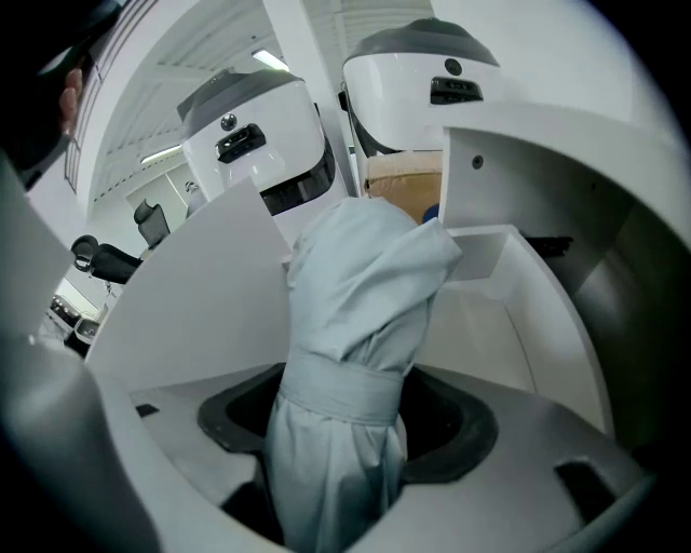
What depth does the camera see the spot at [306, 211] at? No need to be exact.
Around 22 inches
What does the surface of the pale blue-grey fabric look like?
It is plain, with soft folds and creases running along it.
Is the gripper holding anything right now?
Yes, it seems to be holding a folded pale blue-grey umbrella.
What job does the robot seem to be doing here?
Handling a folded umbrella
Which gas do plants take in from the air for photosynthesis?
Carbon dioxide
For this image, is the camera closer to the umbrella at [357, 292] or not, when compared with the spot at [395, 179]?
Yep
